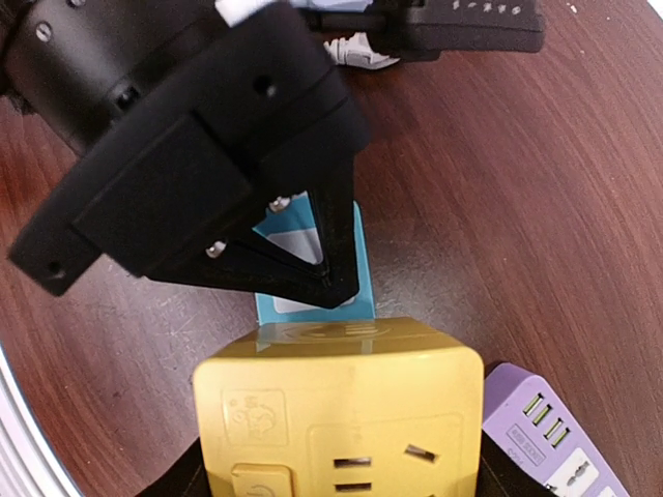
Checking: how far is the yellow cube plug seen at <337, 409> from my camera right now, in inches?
It's roughly 2.4 in from the lens.
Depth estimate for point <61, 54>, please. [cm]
Roughly 4.4 cm from the viewpoint.
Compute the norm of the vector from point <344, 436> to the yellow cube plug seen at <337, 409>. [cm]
Straight line: 0.6 cm.
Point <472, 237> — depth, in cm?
Looks like 18.0 cm.
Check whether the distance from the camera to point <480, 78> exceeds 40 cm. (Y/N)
N
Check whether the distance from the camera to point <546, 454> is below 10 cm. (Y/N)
N
